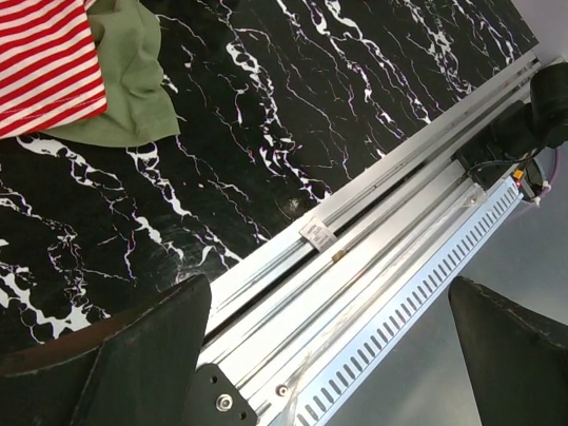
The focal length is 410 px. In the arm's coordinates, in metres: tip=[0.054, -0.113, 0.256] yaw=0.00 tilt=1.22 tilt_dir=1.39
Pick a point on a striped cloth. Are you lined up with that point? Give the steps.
Striped cloth: pixel (50, 71)
Going straight down, the gripper lands at: (206, 332)
Error right in the picture ≈ -0.147 m
Error up in the picture ≈ 0.183 m
Picture right, in the arm's axes = (cos(yaw), sin(yaw)) = (cos(0.00), sin(0.00)) = (1.000, 0.000)
Picture up, in the arm's axes = (-sin(yaw), cos(yaw)) = (0.000, 1.000)
Move = error right × picture right + error up × picture up = -0.147 × (1.000, 0.000) + 0.183 × (0.000, 1.000) = (-0.147, 0.183) m
Target = tip + move = (0.054, -0.113) + (-0.147, 0.183) = (-0.093, 0.070) m
Distance to move = √((-0.147)² + 0.183²) = 0.235 m
Lined up (within 0.02 m)? 0.235 ≥ 0.02, so no
